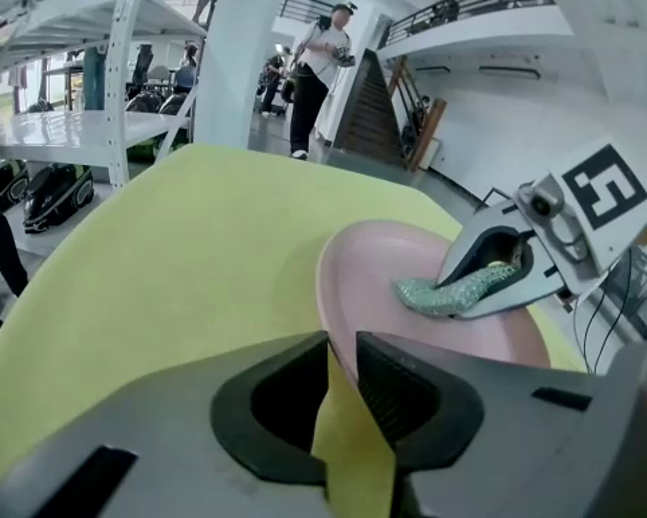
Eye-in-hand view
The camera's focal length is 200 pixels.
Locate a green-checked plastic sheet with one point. I can't tell, because I don't see any green-checked plastic sheet.
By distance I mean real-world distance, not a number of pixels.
Measure how far pixel column 470, row 168 and pixel column 372, row 142 are from each other. 6.4 ft
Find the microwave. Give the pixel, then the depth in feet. No microwave in view, so I can't say.
